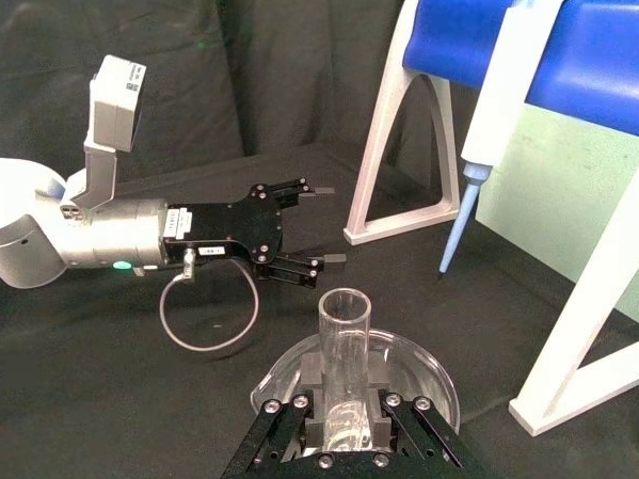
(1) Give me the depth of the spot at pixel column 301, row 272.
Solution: approximately 34.9 cm
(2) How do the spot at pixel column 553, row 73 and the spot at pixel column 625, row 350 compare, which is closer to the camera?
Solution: the spot at pixel column 553, row 73
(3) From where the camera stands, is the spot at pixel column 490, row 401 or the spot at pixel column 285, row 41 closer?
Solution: the spot at pixel column 490, row 401
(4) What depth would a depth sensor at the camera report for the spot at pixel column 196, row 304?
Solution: approximately 44.0 cm
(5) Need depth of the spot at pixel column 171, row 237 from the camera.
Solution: approximately 33.7 cm
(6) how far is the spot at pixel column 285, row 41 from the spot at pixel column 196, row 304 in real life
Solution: approximately 49.9 cm
